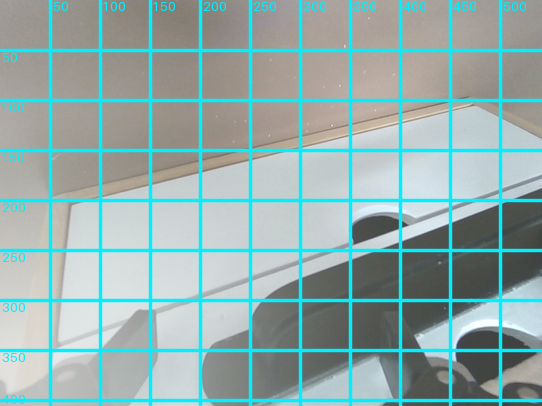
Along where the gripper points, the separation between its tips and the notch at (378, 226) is 0.055 meters.
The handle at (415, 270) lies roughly 0.066 meters from the fingertips.
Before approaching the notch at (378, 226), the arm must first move 0.059 meters right and 0.029 meters up.
